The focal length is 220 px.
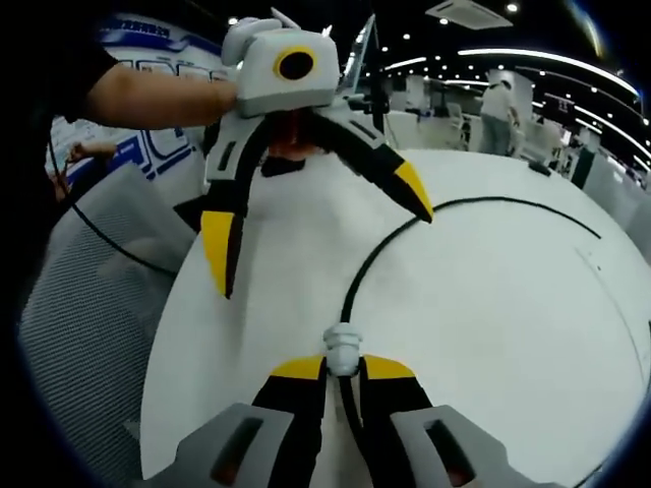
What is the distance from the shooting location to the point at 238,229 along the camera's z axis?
122 mm

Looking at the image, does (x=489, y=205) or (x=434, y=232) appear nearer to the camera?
(x=434, y=232)

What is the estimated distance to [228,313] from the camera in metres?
0.165

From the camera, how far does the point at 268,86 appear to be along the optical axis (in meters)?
0.108

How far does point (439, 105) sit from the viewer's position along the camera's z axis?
4008mm

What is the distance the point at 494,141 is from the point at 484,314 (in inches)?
141.60

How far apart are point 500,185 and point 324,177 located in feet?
1.186

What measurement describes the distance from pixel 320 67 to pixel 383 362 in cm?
18.4

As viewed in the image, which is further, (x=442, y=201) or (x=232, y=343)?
(x=442, y=201)

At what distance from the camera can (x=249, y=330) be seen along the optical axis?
0.152 m

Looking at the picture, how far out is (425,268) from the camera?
0.186m

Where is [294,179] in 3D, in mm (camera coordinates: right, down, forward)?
(-74, -135, 379)

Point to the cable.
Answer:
(373,252)

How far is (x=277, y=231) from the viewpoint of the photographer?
25.2cm

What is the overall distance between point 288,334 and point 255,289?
5.9cm

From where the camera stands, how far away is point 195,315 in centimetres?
16.3

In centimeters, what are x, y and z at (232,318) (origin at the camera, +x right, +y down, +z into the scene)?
(-8.6, 5.6, 16.1)
